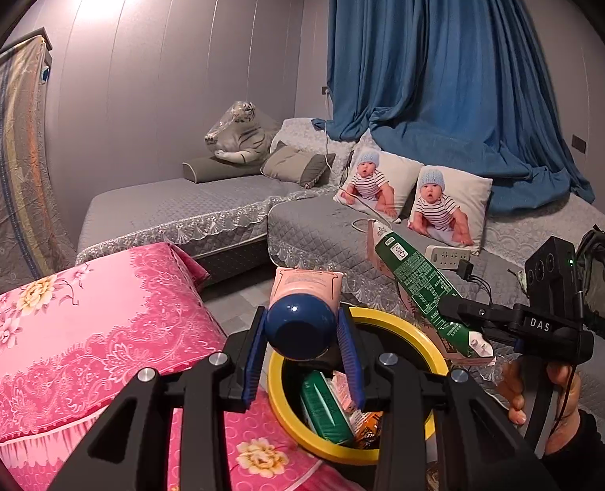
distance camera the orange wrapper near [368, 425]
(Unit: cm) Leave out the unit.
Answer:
33.0
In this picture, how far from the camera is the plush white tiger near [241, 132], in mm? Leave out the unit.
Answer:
1732
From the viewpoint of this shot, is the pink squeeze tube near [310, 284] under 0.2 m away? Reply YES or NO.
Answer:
YES
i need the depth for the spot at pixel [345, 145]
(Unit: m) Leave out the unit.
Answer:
1.562
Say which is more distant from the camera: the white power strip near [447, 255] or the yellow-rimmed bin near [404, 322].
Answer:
white power strip
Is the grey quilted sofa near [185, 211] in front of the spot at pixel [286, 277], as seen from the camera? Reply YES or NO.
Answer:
NO
